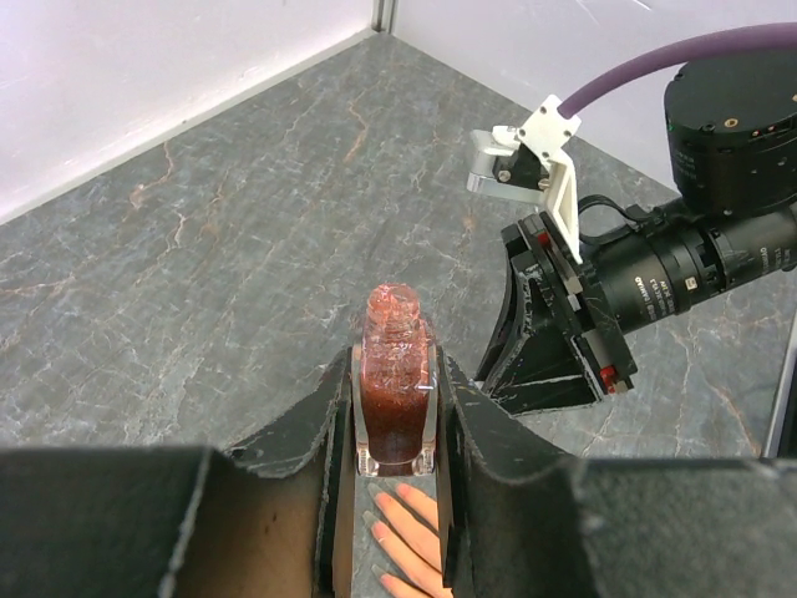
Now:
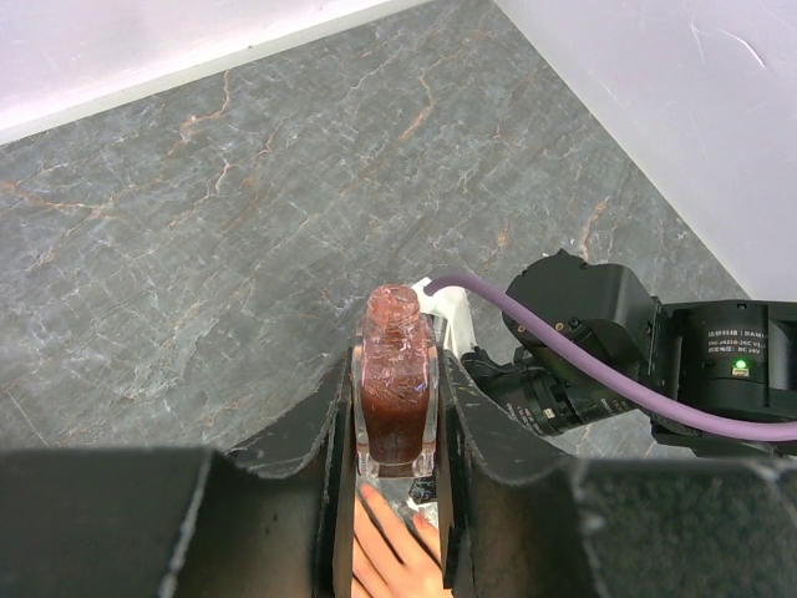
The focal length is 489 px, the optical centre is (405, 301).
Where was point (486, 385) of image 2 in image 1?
moved
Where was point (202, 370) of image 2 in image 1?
[196, 411]
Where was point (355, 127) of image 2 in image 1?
[299, 161]
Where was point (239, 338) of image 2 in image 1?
[229, 370]
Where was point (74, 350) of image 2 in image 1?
[54, 424]
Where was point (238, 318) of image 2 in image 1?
[223, 352]
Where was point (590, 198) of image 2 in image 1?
hidden
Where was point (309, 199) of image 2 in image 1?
[270, 230]
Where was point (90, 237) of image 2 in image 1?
[55, 312]
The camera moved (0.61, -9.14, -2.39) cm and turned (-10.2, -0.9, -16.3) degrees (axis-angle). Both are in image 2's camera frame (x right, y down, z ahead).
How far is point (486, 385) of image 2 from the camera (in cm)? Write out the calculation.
Same point in image 1: it moved, so can't triangulate
Estimated depth ≈ 33.8 cm
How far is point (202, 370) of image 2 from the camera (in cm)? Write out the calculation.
Same point in image 1: (196, 411)
Lens distortion: small
Corrected for the turn = (196, 411) rotated by (10.2, 0.9, 16.3) degrees = (198, 263)
Parallax in y = 263 − 370 = -107 px
Pixels from centre = 263 − 301 = -38 px
Depth = (focal length × move down − pixels from centre × move ahead) ÷ parallax = (489 × (-9.14) − (-38) × (-2.39)) ÷ (-107) = (-4469.46 − 90.82) ÷ (-107) = -4560.28 ÷ (-107) = 42.6 cm
